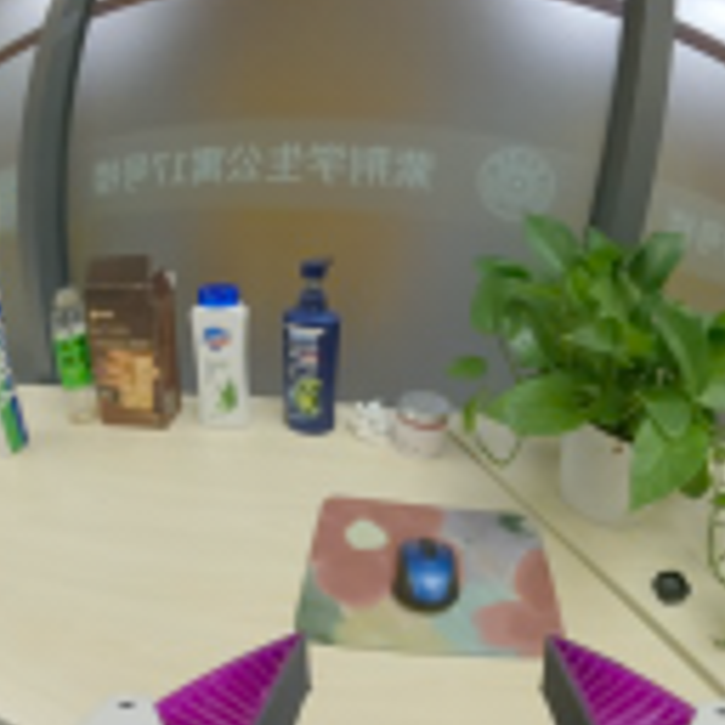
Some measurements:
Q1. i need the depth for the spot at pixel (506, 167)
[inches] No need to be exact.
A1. 28 in

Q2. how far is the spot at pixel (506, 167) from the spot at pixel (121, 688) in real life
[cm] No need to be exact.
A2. 82 cm

